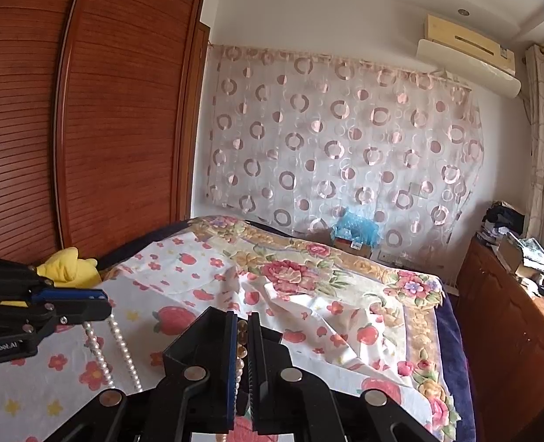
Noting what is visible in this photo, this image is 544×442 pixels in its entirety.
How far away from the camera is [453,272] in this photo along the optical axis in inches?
72.28

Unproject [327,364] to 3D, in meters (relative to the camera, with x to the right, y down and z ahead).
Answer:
(0.096, 0.229, 0.390)

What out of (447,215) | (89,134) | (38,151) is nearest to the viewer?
(38,151)

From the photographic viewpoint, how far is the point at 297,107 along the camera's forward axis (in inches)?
77.89

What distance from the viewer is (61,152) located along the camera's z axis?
27.38 inches

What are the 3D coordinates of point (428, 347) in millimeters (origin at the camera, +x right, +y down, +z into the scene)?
(614, 450, 818)

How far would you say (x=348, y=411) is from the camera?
0.206ft

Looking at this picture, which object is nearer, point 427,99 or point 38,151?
point 38,151

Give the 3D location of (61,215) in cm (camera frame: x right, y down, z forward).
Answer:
(-74.0, -4.4, 74.8)

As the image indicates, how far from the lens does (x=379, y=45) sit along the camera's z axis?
65.03 inches

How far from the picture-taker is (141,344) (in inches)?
14.06

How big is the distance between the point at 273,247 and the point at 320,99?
4.061 feet

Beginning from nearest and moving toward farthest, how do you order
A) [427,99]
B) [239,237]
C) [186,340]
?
[186,340], [239,237], [427,99]

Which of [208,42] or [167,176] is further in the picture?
[208,42]

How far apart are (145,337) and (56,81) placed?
0.875m

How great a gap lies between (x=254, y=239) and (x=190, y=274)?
1.694 ft

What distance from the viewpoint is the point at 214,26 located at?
1982mm

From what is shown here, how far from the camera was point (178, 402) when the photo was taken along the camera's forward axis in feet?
0.186

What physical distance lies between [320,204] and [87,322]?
2067 mm

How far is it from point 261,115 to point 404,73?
3.930 feet

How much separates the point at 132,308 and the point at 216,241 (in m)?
0.888

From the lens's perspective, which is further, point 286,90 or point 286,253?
point 286,90

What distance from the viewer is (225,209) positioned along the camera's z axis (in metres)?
2.416
